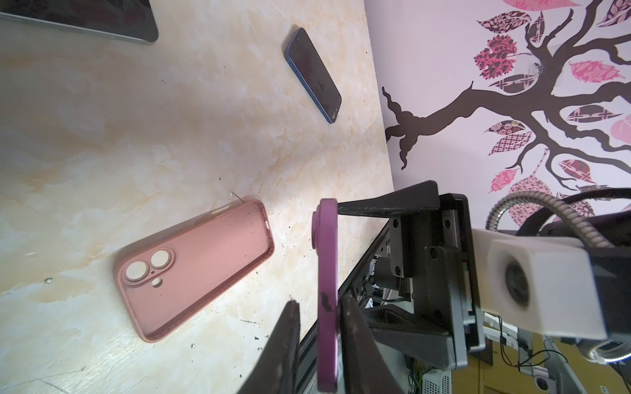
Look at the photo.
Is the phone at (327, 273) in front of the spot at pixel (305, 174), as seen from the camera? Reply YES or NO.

YES.

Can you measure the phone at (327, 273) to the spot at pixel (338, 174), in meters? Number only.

0.364

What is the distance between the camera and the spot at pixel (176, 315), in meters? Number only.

0.206

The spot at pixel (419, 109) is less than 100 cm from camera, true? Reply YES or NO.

YES.

